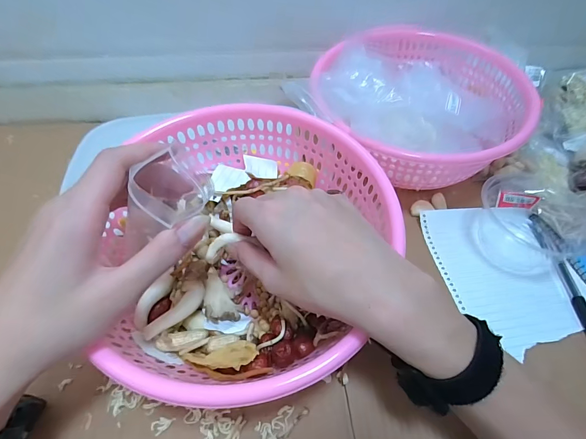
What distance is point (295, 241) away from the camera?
0.213m

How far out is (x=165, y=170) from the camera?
25.2 cm

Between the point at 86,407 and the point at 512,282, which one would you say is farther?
the point at 512,282

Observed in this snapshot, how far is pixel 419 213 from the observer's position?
0.371 metres

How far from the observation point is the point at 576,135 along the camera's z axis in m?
0.447

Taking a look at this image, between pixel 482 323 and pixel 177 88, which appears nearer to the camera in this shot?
pixel 482 323

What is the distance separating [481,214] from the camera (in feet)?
1.228

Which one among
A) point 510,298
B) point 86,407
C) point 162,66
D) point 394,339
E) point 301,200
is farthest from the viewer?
point 162,66

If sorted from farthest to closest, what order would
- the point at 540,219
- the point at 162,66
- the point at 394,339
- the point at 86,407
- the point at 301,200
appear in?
the point at 162,66
the point at 540,219
the point at 86,407
the point at 301,200
the point at 394,339

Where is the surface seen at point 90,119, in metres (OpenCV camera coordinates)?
(-0.284, -0.142, 0.499)

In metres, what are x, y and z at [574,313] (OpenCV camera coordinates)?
(0.270, 0.090, 0.307)

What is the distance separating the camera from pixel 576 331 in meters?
0.295

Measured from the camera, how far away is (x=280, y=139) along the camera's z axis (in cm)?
34.9

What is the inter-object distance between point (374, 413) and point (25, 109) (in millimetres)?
556

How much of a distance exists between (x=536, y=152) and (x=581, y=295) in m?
0.206

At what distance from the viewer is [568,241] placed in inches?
13.69

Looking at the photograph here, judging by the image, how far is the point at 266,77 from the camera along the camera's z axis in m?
0.481

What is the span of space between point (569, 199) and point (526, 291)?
0.143 metres

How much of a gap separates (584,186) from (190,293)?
1.536 ft

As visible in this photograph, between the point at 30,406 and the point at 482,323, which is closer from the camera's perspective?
the point at 482,323

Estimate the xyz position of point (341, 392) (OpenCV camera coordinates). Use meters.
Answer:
(0.039, 0.138, 0.270)

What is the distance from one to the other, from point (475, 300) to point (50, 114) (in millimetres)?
578

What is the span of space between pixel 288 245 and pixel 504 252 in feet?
0.879
